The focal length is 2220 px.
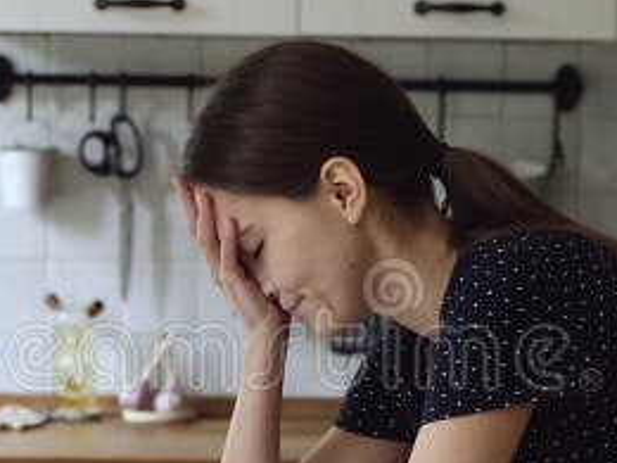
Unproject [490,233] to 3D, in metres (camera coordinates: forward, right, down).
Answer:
(2.01, 0.16, 0.00)

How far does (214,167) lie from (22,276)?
1993 millimetres

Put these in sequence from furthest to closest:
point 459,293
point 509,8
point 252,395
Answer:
1. point 509,8
2. point 252,395
3. point 459,293

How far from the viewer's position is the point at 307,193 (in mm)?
2018

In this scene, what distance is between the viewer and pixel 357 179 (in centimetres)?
201

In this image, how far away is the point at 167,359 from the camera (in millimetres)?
3922

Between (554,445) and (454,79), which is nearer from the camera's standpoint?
(554,445)

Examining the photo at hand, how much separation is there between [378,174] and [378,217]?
4cm

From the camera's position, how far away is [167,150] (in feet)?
13.1

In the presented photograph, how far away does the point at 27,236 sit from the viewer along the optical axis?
3959 mm

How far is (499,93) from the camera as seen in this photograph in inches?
157

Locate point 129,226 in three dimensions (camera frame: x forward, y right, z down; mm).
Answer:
(3953, -320, -8)

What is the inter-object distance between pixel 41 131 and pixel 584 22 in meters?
1.00

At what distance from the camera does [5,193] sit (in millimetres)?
3879

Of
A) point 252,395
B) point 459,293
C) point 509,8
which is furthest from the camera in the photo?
point 509,8

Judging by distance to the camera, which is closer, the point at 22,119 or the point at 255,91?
the point at 255,91

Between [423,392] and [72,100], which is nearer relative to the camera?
[423,392]

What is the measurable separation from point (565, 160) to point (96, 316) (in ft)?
2.91

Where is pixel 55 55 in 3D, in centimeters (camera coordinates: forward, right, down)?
(395, -45, -31)

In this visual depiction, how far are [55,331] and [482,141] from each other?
32.9 inches

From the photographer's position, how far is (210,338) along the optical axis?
3986mm

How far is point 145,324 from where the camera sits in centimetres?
398
